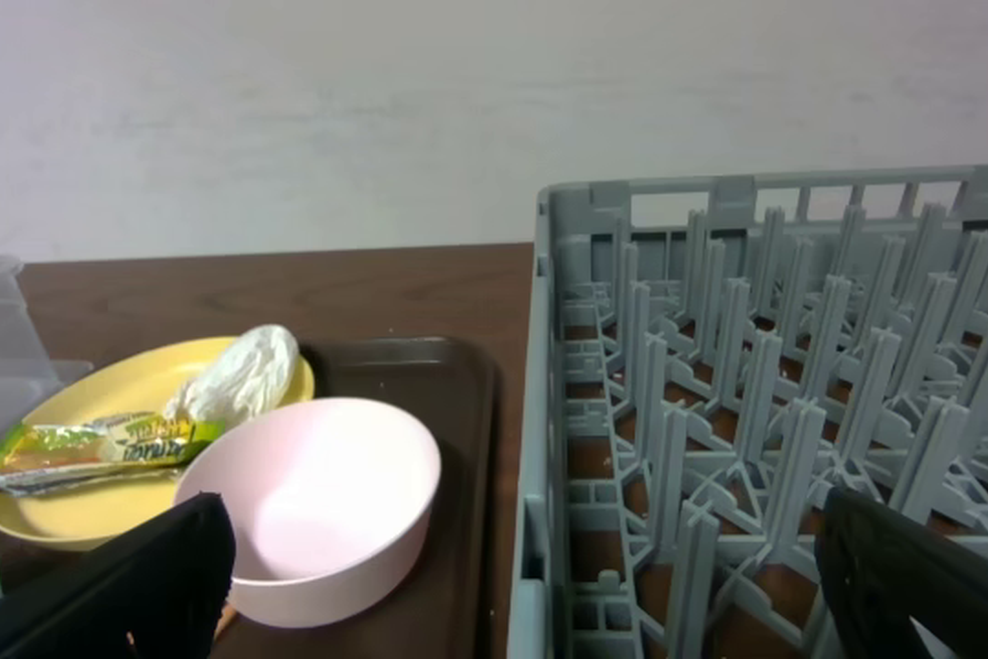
Query: Say the robot moves its gripper 0.1 m forward in the direction it's pointing. Would the fingertips end up past where they'd be level with the pink bowl at <324, 469>? Answer yes or no.
Result: No.
Query: Horizontally, is the gripper to the left or right of the pink bowl at <324, 469> in the frame?
Result: Right.
Query: From the gripper's fingertips, is the yellow plate at <68, 520> at most 0.46 m away in a straight line? Answer yes or no.
Result: Yes.
